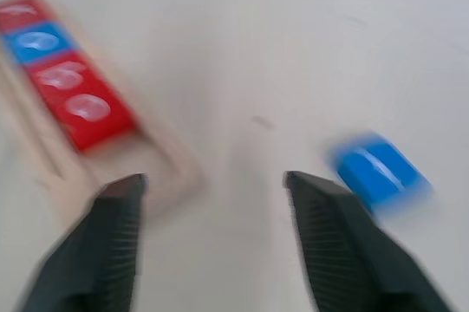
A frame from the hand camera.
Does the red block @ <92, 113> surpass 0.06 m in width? no
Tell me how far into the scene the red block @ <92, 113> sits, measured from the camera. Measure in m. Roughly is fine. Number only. 0.16
